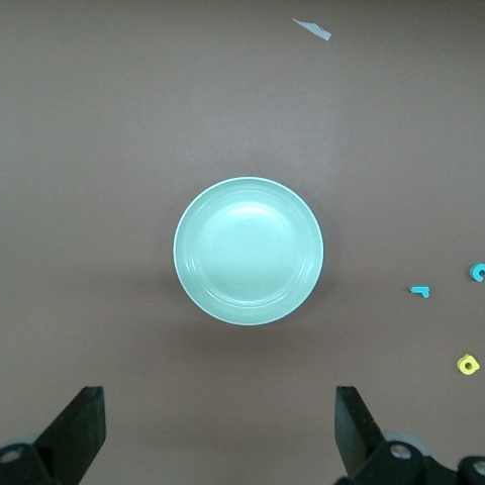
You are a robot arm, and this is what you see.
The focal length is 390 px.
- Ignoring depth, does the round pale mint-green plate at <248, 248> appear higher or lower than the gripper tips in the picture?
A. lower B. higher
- B
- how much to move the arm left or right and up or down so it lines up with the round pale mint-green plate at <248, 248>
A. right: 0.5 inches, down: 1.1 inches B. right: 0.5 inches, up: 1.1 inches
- B
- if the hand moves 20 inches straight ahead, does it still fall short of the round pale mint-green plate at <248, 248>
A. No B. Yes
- A
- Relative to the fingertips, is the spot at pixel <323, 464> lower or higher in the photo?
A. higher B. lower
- B
